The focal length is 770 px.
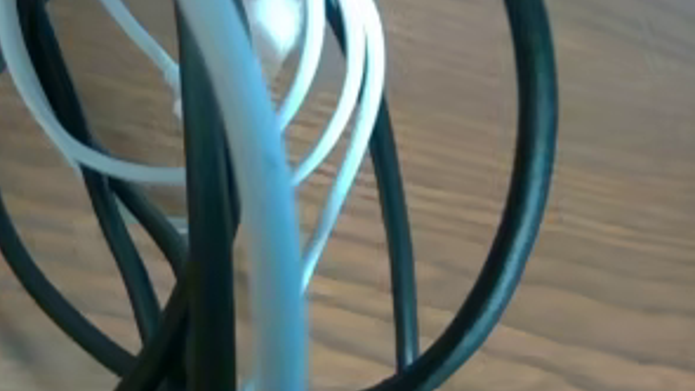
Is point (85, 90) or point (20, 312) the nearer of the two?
point (20, 312)

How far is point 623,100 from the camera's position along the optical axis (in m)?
0.446

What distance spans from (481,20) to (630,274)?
0.489 feet

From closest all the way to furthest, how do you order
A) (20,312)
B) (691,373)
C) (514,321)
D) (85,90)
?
(20,312)
(85,90)
(514,321)
(691,373)

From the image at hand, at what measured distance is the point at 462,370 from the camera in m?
0.351

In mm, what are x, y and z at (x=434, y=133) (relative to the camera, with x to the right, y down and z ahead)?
(38, -29, 371)

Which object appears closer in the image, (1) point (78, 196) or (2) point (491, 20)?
(1) point (78, 196)

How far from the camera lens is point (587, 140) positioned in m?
0.425

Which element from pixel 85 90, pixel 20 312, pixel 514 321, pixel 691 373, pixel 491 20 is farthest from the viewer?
pixel 691 373

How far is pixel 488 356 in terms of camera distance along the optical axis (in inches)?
14.21

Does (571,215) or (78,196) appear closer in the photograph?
(78,196)

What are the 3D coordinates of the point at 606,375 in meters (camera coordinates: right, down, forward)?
(0.121, 0.087, 0.398)

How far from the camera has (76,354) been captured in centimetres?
26.0

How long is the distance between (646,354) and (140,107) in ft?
0.924

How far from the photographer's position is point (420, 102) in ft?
1.214

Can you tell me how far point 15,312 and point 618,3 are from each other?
0.367 metres

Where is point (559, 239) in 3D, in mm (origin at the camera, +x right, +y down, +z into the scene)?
(100, 21, 399)

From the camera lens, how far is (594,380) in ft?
1.291

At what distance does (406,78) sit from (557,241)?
11.0cm

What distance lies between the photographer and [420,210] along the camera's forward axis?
0.357 metres

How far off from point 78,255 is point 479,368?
18.6cm

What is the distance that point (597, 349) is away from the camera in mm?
398

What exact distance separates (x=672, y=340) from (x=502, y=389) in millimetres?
116
